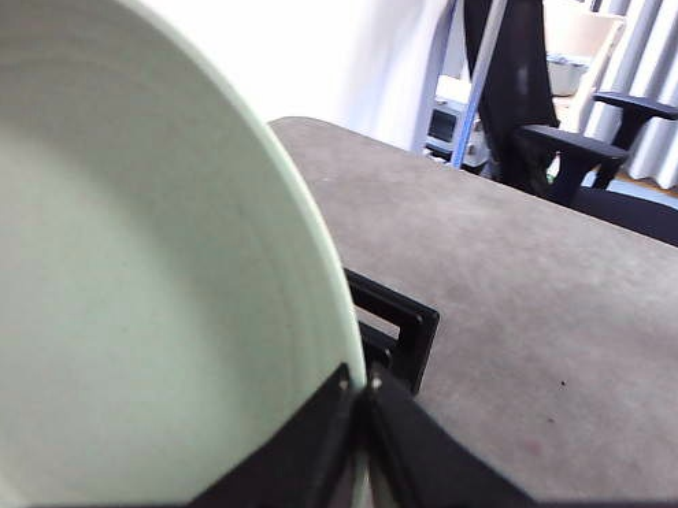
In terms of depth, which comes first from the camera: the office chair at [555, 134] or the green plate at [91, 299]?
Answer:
the green plate
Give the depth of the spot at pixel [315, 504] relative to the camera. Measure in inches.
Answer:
3.3 in
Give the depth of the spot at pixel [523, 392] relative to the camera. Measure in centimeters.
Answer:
51.7 cm
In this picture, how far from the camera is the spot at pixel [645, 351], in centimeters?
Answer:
59.2 cm
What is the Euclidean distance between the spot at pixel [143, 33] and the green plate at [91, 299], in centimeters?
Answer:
7.5 cm
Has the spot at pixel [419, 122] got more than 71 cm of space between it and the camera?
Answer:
yep
